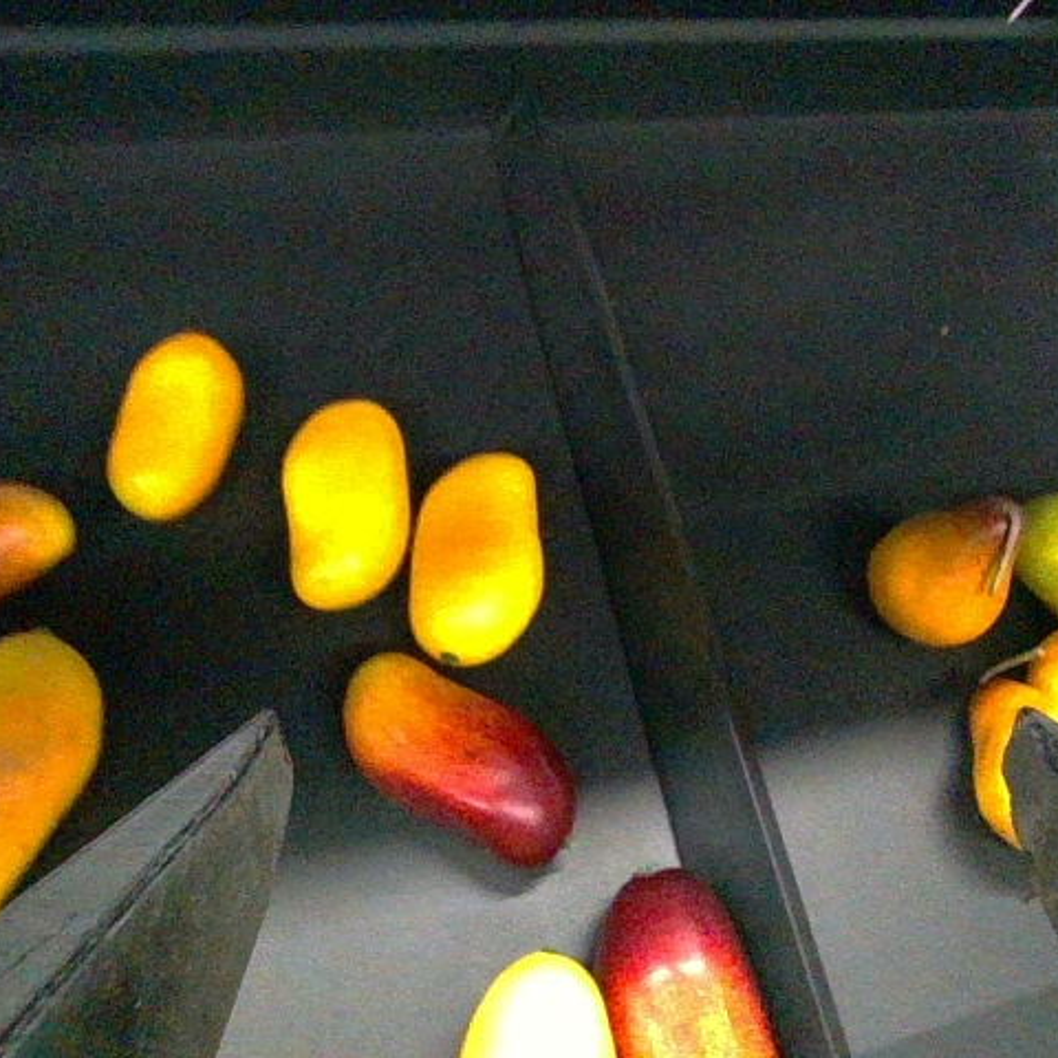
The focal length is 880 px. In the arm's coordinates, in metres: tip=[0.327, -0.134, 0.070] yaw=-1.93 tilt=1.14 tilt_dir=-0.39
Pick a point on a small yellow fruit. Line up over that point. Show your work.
Small yellow fruit: at (543, 1008)
Going straight down, the gripper lands at: (506, 1025)
Offset right in the picture ≈ 0.014 m
Offset up in the picture ≈ 0.006 m
Picture right, in the arm's axes = (cos(yaw), sin(yaw)) = (cos(-1.93), sin(-1.93)) = (-0.352, -0.936)
Picture up, in the arm's axes = (-sin(yaw), cos(yaw)) = (0.936, -0.352)
Move = offset right × picture right + offset up × picture up = 0.014 × (-0.352, -0.936) + 0.006 × (0.936, -0.352) = (0.001, -0.015) m
Target = tip + move = (0.327, -0.134) + (0.001, -0.015) = (0.328, -0.149) m
Length of the move = √(0.001² + (-0.015)²) = 0.015 m
Lined up to begin with (within 0.02 m)? 0.015 < 0.02, so yes
